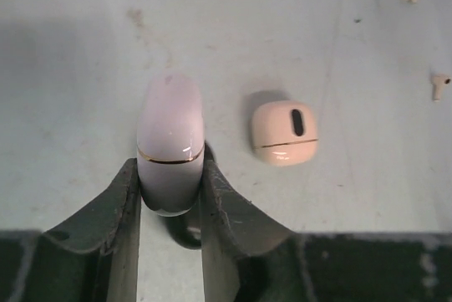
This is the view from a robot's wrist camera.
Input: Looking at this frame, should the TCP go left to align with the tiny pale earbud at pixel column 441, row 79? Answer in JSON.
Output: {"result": false}
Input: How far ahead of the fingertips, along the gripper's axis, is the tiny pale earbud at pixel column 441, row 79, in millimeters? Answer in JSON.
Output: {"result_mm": 215}
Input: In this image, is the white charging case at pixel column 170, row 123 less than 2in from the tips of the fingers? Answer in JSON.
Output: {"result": true}
